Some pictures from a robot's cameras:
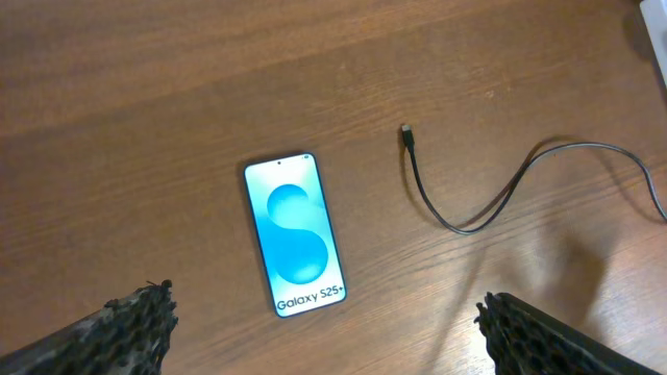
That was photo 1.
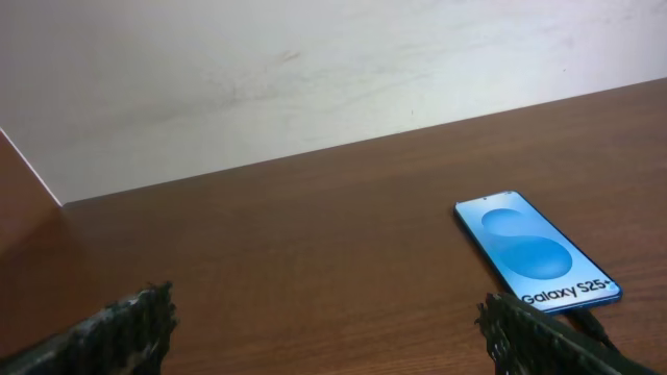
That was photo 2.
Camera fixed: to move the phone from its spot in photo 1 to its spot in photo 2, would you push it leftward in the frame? no
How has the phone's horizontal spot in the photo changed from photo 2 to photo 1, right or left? left
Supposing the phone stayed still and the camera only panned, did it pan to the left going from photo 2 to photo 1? no
